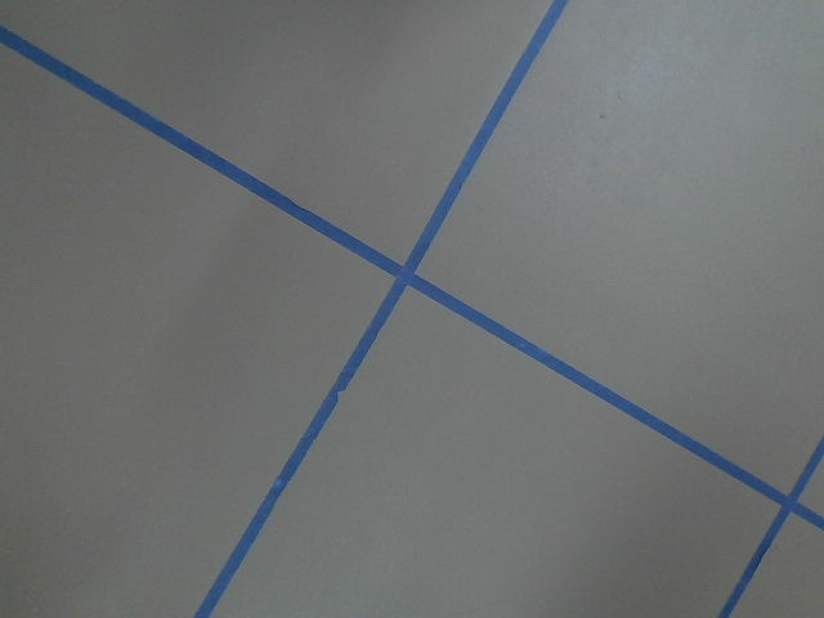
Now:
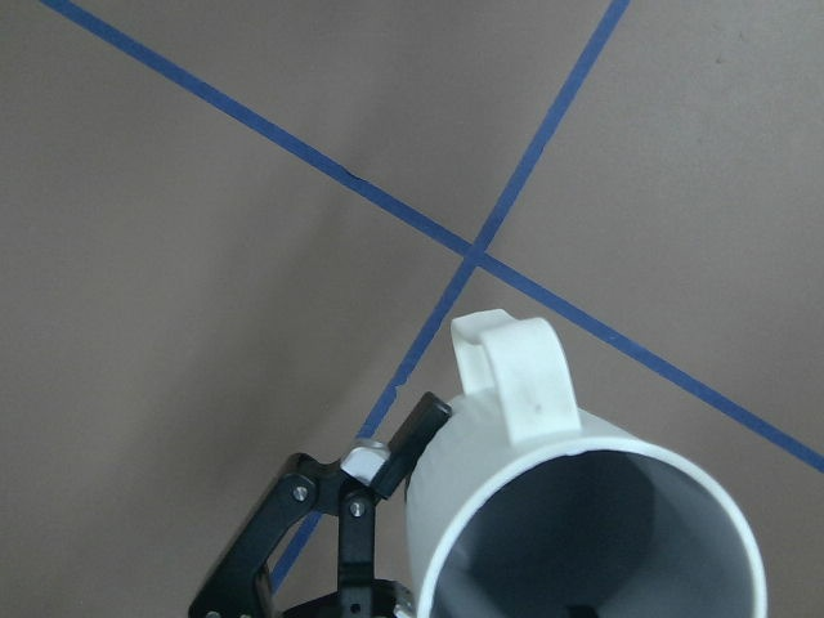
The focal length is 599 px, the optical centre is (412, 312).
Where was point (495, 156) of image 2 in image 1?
[421, 191]
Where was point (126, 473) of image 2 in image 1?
[81, 482]
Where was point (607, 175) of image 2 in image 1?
[515, 208]
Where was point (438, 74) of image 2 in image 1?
[372, 119]
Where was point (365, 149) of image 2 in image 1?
[308, 183]
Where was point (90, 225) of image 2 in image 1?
[48, 249]
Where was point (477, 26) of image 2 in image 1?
[404, 80]
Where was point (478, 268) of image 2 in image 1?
[408, 287]
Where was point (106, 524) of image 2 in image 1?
[59, 532]
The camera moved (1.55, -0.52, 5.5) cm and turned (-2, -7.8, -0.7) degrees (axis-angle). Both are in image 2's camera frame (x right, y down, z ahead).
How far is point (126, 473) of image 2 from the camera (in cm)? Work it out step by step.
In image 1: (81, 482)
Lens distortion: small
Corrected for the turn = (81, 482) rotated by (2, 7.8, 0.7) degrees = (181, 447)
Shift in x = 181 - 126 = 55 px
Pixels from centre = 181 - 412 = -231 px
Depth = (focal length × move right - pixels from centre × move ahead) / shift = (599 × 1.55 - (-231) × 5.5) / 55 = (928.45 - (-1270.5)) / 55 = 2198.95 / 55 = 40.0 cm
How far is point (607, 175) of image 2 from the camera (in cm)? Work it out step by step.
In image 1: (515, 208)
Lens distortion: small
Corrected for the turn = (515, 208) rotated by (2, 7.8, 0.7) degrees = (604, 184)
Shift in y = 184 - 175 = 9 px, too small to triangulate
Depth by eye ≈ 39.1 cm
